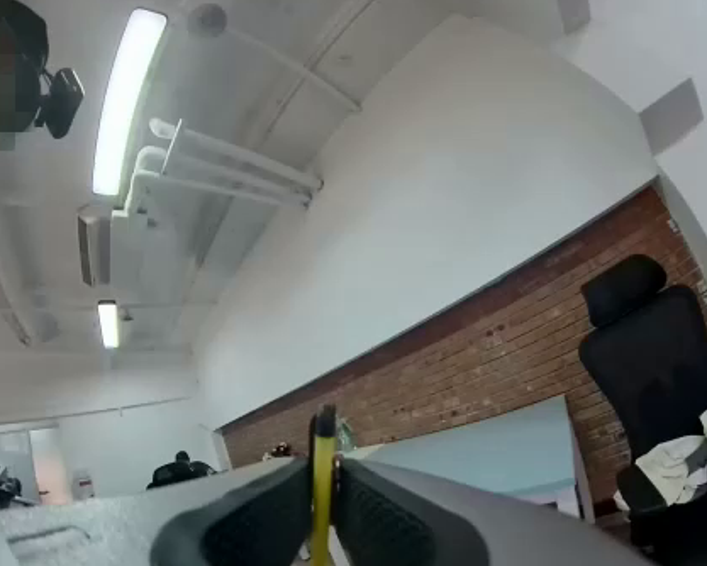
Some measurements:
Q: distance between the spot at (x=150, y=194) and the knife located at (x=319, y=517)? 2.53 metres
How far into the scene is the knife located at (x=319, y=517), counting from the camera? 0.08 metres
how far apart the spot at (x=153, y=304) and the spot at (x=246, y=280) 1.41 metres
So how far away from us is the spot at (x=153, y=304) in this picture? 2.78 metres
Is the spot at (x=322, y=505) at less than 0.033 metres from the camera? no
